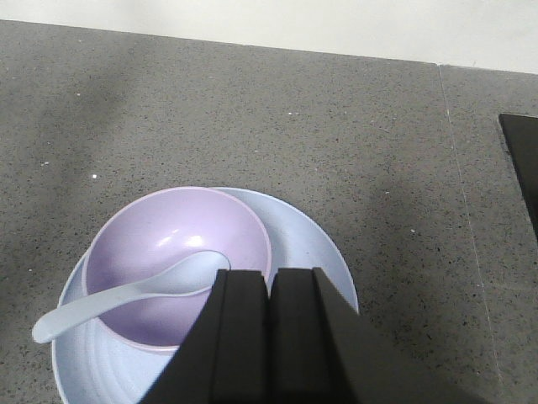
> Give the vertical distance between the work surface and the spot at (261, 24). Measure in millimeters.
roughly 31mm
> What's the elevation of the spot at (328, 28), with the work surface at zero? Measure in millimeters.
roughly 35mm
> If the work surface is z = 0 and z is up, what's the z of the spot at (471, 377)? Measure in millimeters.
roughly 0mm
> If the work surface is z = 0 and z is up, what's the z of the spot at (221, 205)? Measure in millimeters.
roughly 52mm
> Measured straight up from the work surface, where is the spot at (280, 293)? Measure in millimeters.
roughly 227mm
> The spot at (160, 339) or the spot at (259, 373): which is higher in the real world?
the spot at (259, 373)
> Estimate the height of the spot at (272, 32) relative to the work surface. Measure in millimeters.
roughly 20mm
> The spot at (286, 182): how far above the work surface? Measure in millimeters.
roughly 0mm
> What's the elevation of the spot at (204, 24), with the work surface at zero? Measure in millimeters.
roughly 22mm
